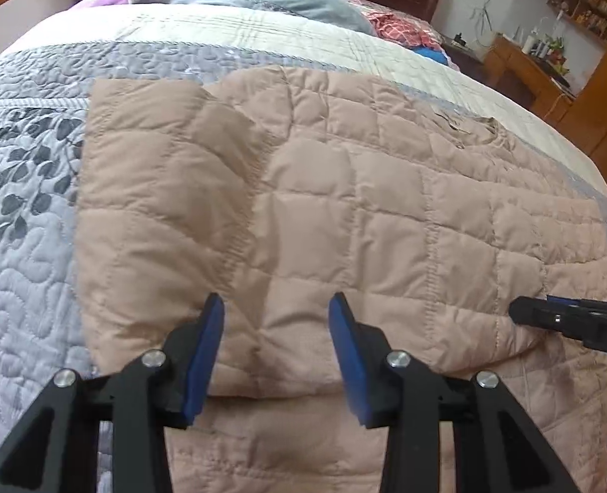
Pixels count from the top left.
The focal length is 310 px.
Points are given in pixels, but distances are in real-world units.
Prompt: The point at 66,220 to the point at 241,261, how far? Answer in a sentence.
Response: The distance of the point at 66,220 from the point at 241,261 is about 5.1 in.

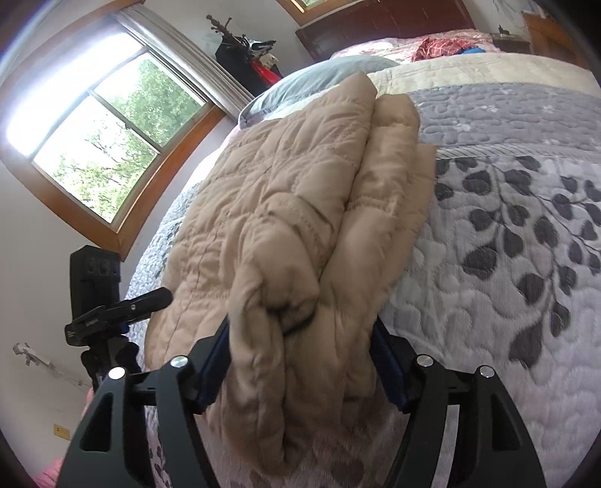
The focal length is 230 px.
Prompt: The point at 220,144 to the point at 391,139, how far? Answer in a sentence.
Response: The distance of the point at 220,144 from the point at 391,139 is about 73.4 in.

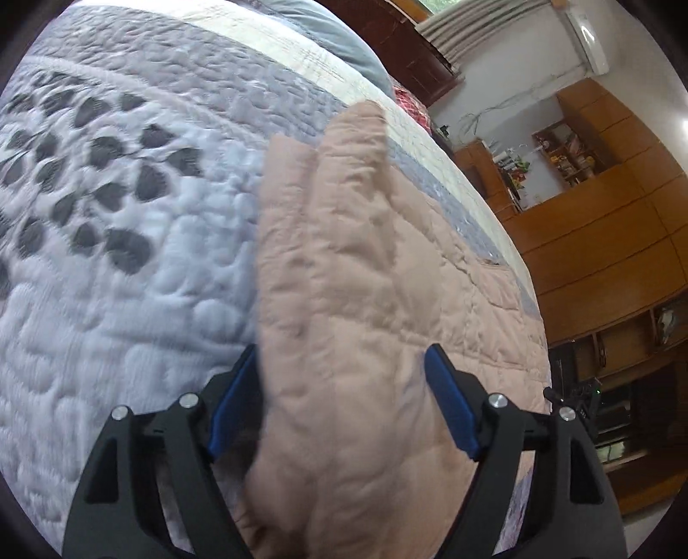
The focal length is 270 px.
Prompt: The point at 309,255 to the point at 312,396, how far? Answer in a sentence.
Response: The distance of the point at 309,255 from the point at 312,396 is about 1.9 in.

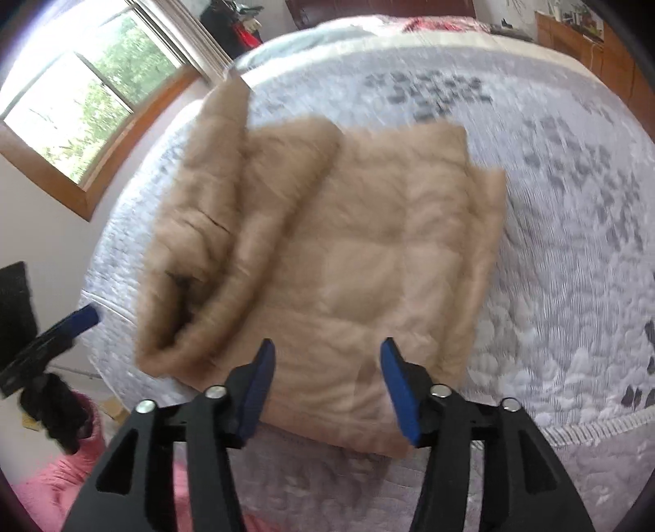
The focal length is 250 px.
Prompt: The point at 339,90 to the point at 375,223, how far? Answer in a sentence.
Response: The distance of the point at 339,90 from the point at 375,223 is about 12.9 in.

